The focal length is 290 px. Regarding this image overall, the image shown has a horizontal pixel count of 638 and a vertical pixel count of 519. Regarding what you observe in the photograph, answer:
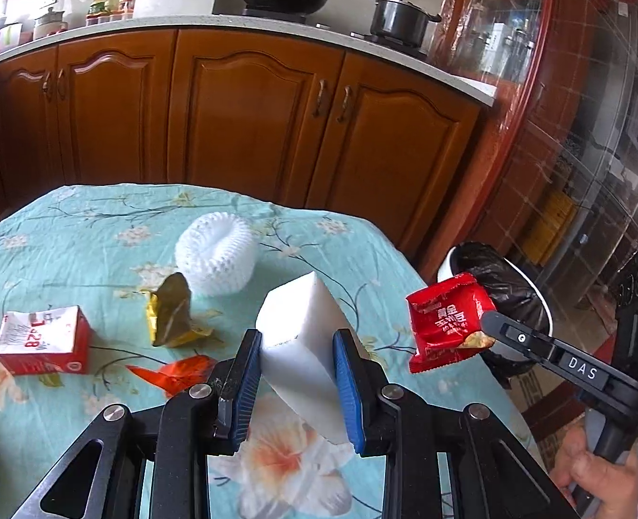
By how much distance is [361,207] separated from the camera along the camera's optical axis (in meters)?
0.943

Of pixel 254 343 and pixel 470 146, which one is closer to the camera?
pixel 254 343

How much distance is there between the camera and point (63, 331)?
0.498 feet

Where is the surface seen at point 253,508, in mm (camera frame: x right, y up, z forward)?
(-38, -159, 133)

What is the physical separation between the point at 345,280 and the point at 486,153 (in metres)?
0.780

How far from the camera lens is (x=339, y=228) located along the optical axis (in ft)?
1.369

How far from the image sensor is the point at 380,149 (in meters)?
0.816

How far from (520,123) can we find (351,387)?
2.917 ft

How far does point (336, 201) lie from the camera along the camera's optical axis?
922 mm

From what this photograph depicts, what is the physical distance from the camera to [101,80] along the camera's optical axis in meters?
0.572

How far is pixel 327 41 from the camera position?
1.943 ft

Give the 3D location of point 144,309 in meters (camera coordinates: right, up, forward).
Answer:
(-0.156, -0.045, 0.228)

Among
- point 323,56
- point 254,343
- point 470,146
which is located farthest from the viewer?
point 470,146

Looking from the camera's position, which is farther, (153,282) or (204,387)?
(153,282)

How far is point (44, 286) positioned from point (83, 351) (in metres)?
0.115

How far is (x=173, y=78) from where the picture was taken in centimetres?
62.3

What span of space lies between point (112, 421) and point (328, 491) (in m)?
0.166

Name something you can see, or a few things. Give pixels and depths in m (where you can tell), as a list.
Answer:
- steel pot (396, 17)
- white block (305, 332): 0.106 m
- table (87, 231): 0.276 m
- pale countertop (234, 25): 0.545 m
